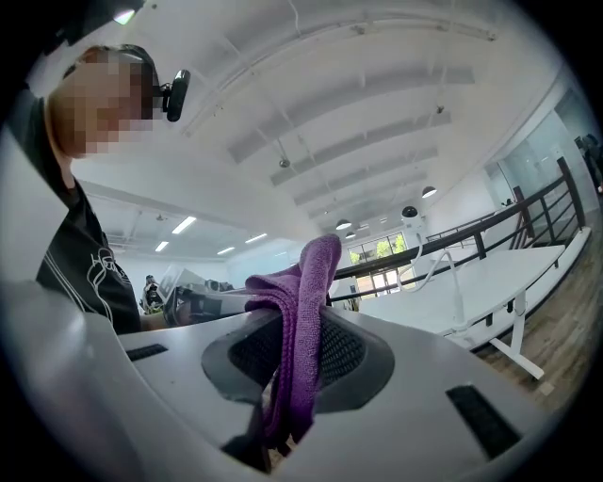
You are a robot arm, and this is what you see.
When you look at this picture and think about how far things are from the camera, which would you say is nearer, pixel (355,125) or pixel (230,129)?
pixel (230,129)
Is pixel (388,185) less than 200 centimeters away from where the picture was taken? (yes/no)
No
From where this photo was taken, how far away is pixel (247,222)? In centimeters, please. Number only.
301
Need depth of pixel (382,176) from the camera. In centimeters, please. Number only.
495
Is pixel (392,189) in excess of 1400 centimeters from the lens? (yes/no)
No
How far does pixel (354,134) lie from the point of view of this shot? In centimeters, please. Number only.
310
